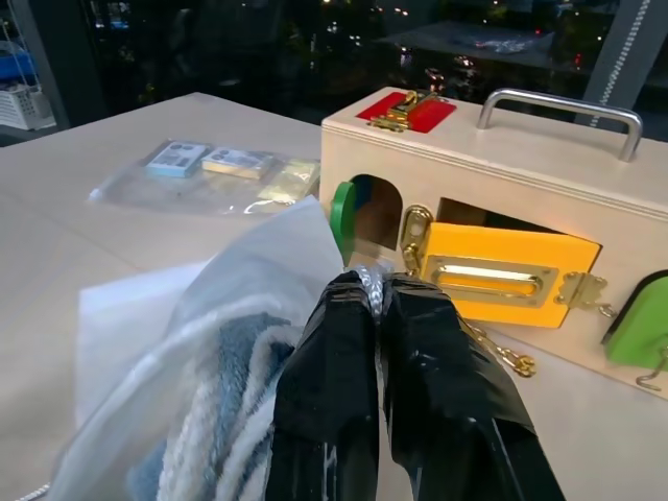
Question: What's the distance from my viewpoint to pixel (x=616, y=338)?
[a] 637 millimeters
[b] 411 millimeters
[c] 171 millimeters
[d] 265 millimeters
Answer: d

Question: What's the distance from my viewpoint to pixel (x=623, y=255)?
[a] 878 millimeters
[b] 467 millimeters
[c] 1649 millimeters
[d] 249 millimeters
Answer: d

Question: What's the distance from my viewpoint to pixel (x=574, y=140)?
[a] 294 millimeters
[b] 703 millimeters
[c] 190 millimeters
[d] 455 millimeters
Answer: a

